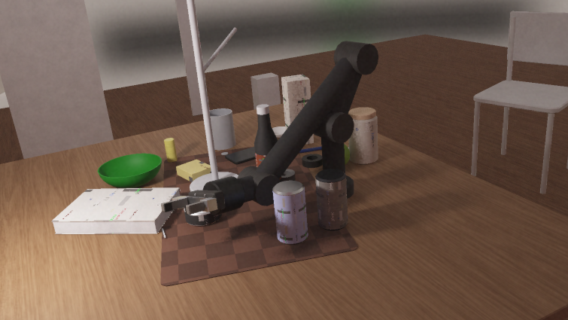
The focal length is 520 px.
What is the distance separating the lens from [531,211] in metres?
1.148

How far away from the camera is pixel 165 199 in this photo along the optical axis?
1278 mm

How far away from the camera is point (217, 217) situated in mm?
1217

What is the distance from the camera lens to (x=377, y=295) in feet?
3.035

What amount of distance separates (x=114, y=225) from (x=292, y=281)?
0.463 meters

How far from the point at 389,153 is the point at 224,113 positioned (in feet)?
1.799

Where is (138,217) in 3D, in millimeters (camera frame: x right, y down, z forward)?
(-331, 130, 1205)

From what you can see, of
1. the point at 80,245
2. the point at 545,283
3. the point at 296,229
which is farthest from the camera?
the point at 80,245

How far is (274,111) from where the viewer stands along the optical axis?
6.569 ft

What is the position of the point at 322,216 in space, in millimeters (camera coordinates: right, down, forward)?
(83, 122, 1135)

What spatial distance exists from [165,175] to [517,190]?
6.471 feet

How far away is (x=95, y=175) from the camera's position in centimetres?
155.6

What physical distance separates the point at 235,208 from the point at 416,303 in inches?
16.66

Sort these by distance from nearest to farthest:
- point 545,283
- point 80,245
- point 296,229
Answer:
point 545,283 → point 296,229 → point 80,245

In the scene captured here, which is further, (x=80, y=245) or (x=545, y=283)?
(x=80, y=245)

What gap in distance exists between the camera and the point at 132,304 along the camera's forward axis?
37.96 inches

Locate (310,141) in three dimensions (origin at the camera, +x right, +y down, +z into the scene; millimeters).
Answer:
(83, -59, 1644)

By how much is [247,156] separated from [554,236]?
2.801 feet

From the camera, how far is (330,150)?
1.236 meters

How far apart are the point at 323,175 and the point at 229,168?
0.464 metres

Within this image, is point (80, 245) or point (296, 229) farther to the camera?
point (80, 245)

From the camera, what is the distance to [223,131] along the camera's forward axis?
1644 millimetres
